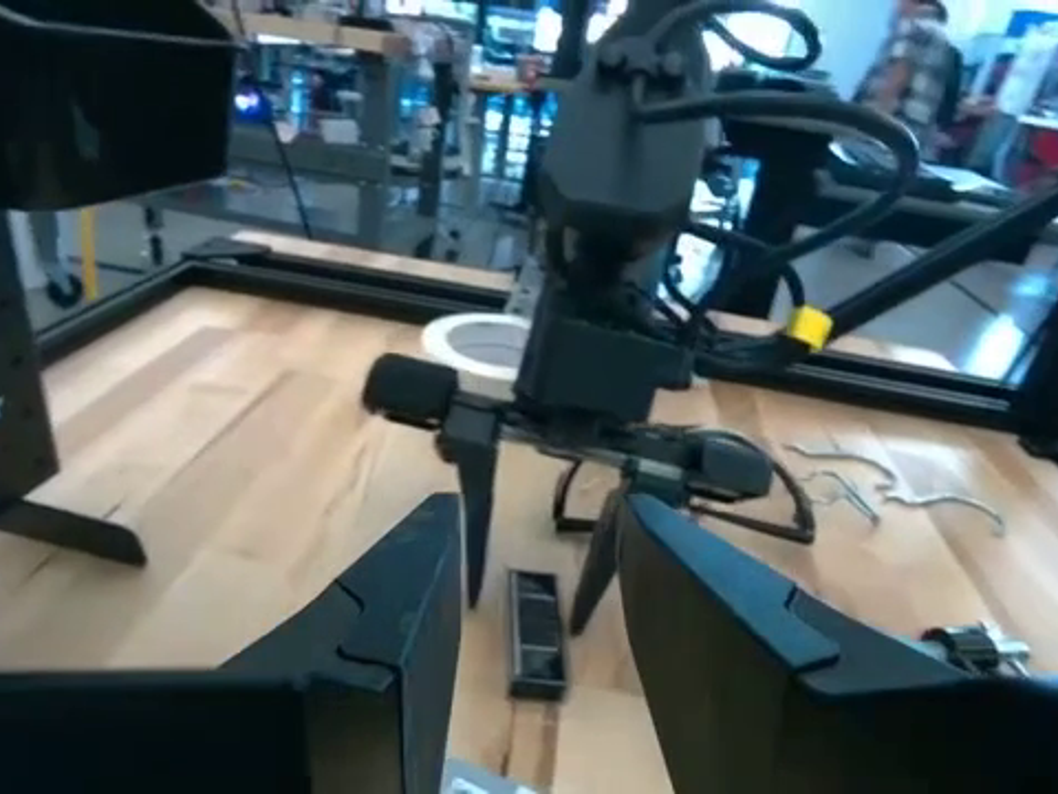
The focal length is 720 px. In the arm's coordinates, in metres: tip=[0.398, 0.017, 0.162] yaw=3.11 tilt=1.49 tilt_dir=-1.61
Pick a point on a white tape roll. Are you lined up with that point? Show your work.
White tape roll: at (474, 342)
Where the gripper would land if lowered straight down: below the image
Gap right in the image ≈ -0.013 m
Gap up in the image ≈ 0.405 m
Image right, in the arm's axes = (cos(yaw), sin(yaw)) = (cos(3.11), sin(3.11)) = (-1.000, 0.032)
Image up, in the arm's axes = (-sin(yaw), cos(yaw)) = (-0.032, -1.000)
Move = gap right * image right + gap up * image up = -0.013 * (-1.000, 0.032) + 0.405 * (-0.032, -1.000) = (0.000, -0.405) m
Goal = tip + move = (0.398, 0.017) + (0.000, -0.405) = (0.398, -0.388) m
Distance to move = sqrt(0.000^2 + (-0.405)^2) = 0.405 m
Lined up (within 0.02 m)? 0.405 >= 0.02, so no
